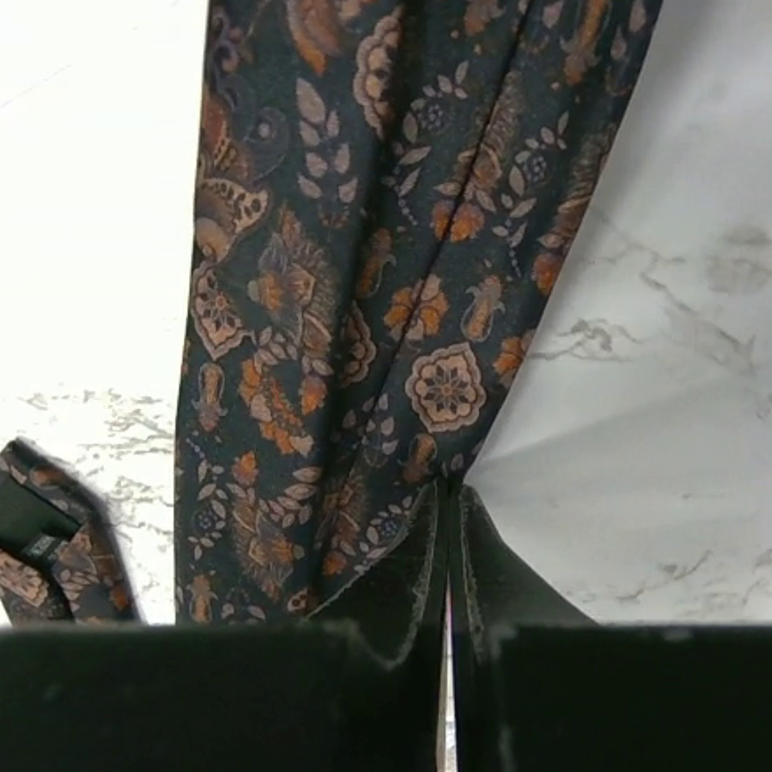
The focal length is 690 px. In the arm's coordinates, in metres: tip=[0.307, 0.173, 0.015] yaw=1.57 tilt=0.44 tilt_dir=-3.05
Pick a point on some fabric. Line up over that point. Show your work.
Fabric: pixel (404, 144)
Spot straight below the gripper: (450, 492)
Error right in the picture ≈ -0.007 m
Error up in the picture ≈ 0.074 m
Picture right, in the arm's axes = (cos(yaw), sin(yaw)) = (cos(1.57), sin(1.57)) = (0.001, 1.000)
Picture up, in the arm's axes = (-sin(yaw), cos(yaw)) = (-1.000, 0.001)
Move = error right * picture right + error up * picture up = -0.007 * (0.001, 1.000) + 0.074 * (-1.000, 0.001) = (-0.074, -0.007) m
Target = tip + move = (0.307, 0.173) + (-0.074, -0.007) = (0.233, 0.166) m
Distance to move = sqrt((-0.074)^2 + (-0.007)^2) = 0.074 m
Lined up already (within 0.02 m)? 0.074 >= 0.02, so no
